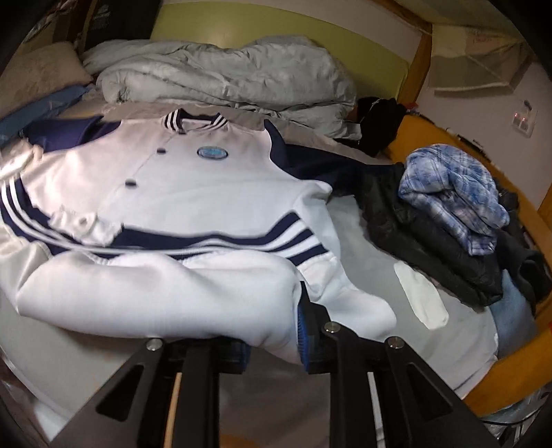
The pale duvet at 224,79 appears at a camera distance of 56.2 centimeters.
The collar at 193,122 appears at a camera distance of 47.1 centimeters.
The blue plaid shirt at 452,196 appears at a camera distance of 18.9 centimeters.
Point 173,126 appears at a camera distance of 43.4 centimeters.
